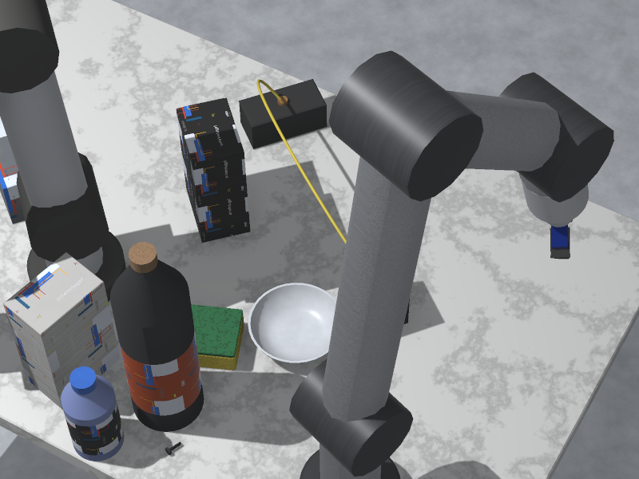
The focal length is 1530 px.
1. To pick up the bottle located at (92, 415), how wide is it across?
0.06 m
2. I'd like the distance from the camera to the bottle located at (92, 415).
1.76 m
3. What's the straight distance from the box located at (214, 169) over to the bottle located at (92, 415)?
0.36 m
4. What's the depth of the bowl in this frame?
1.95 m
